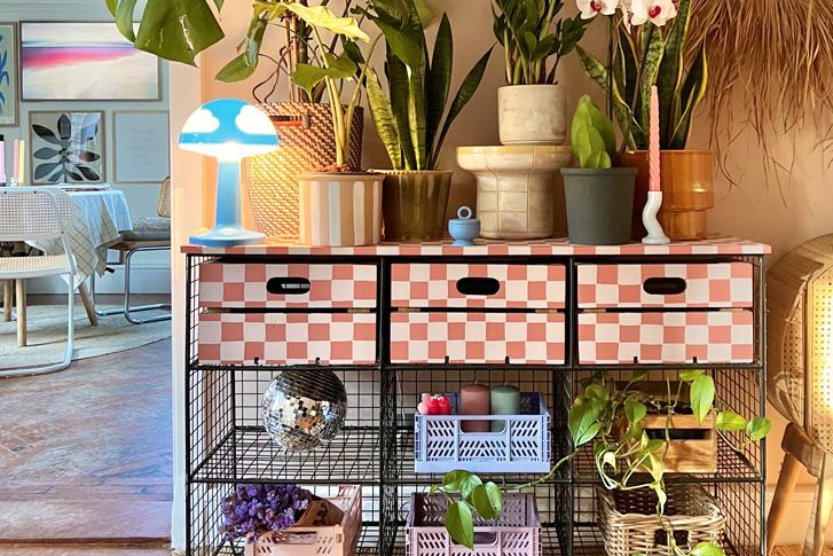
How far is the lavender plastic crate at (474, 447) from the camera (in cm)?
187.5
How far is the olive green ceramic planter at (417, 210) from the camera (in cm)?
197.2
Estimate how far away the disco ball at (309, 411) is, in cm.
191.4
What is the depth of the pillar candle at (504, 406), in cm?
196.3
